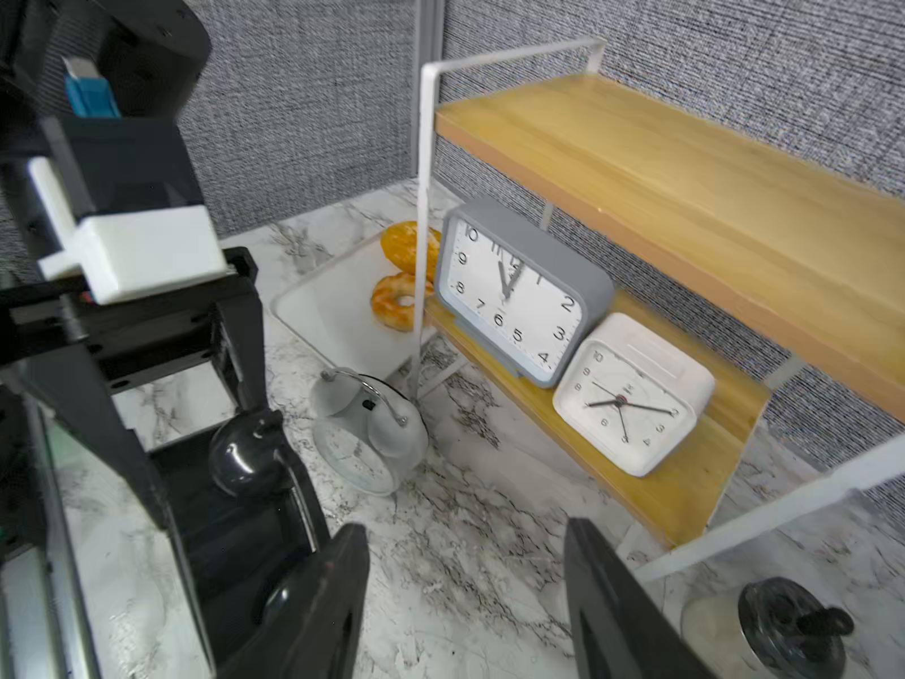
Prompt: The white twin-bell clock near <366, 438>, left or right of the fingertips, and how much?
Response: left 3.6 inches

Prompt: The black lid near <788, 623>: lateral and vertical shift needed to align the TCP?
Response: right 9.6 inches and down 9.0 inches

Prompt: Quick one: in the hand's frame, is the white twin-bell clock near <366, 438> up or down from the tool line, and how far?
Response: down 5.6 inches

